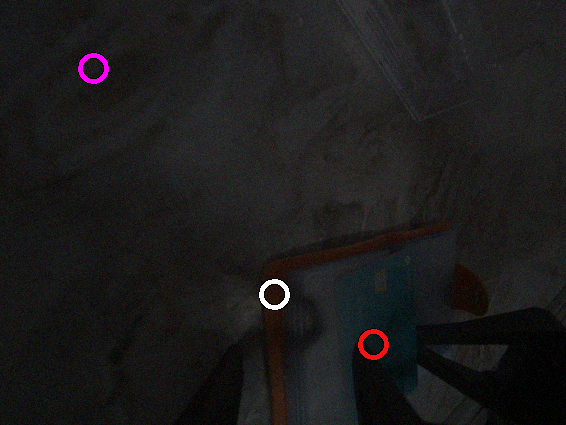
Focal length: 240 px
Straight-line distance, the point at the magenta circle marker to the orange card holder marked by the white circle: 9 cm.
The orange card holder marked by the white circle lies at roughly 10 cm from the camera.
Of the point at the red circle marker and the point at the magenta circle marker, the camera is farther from the point at the red circle marker.
